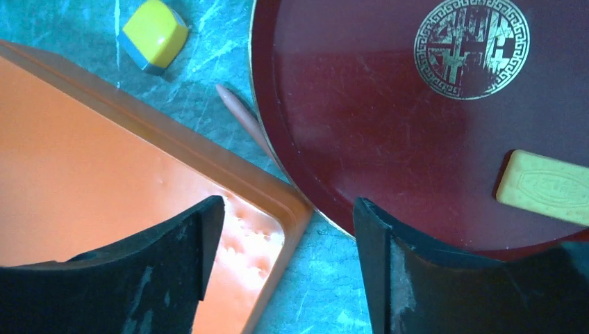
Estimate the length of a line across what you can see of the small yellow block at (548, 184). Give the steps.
Physical size ≈ 3.5 cm
Edges: (541, 213), (555, 159)
Size in pixels = √((555 - 541)² + (213 - 159)²) = 56 px
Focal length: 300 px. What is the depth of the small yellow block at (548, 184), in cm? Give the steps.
Depth = focal length × physical size / size in pixels = 300 × 3.5 / 56 = 18.8 cm
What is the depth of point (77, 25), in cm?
29.4
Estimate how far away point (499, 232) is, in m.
0.207
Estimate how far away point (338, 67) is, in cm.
22.6
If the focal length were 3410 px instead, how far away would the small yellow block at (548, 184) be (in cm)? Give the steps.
Depth = focal length × physical size / size in pixels = 3410 × 3.5 / 56 = 213.1 cm
